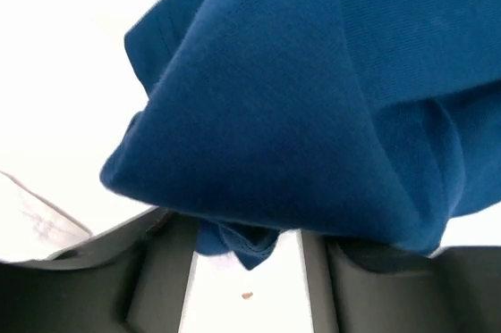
What left-right shift would put the TCP in line with the navy cloth at 343,85? (Unit: centimetres) Format: JSON Count left as positive. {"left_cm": -2.9}
Please tell me the depth of the navy cloth at 343,85 as seen from the camera. (Unit: centimetres) Format: JSON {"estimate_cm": 10.0}
